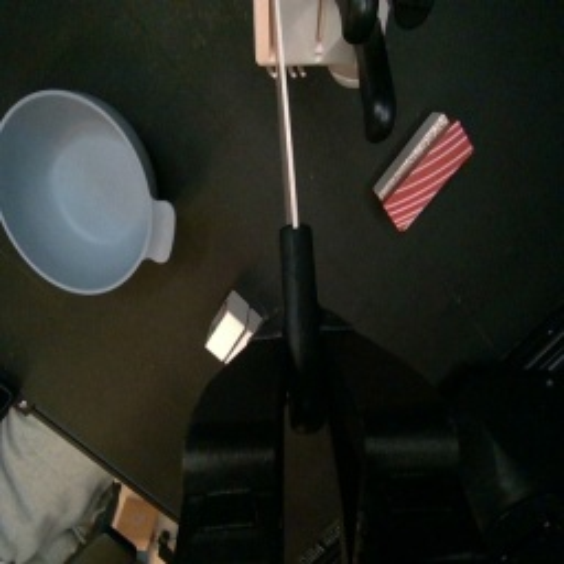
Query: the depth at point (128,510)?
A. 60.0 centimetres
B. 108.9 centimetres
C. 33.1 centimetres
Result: B
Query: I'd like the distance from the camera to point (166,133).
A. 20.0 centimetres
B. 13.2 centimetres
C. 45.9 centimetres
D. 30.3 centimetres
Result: D
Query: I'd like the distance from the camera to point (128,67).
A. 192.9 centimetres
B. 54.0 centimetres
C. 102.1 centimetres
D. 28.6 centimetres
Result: D
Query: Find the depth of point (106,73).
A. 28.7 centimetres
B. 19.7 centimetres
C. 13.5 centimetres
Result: A
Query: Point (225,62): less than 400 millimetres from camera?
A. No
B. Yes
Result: B
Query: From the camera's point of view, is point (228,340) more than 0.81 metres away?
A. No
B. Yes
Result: A
